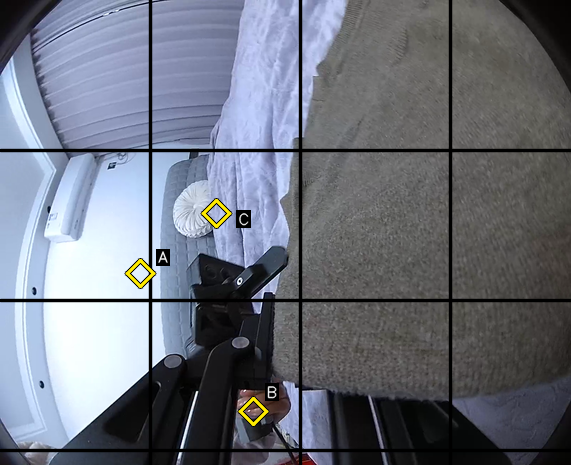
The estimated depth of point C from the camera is 1014 mm.
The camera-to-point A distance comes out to 1268 mm.
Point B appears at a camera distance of 158 mm.
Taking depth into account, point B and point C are 950 mm apart.
